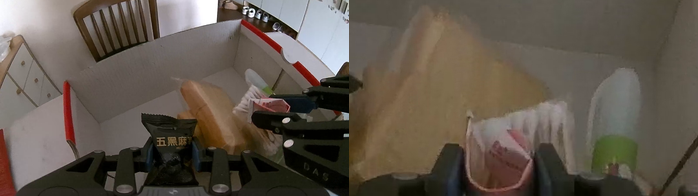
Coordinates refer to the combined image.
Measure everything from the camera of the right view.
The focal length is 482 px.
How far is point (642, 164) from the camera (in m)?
0.253
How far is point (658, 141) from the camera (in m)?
0.253
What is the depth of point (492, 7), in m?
0.291
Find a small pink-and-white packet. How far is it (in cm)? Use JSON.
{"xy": [499, 171], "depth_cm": 13.2}
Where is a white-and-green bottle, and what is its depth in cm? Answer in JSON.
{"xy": [615, 112], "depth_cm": 20.3}
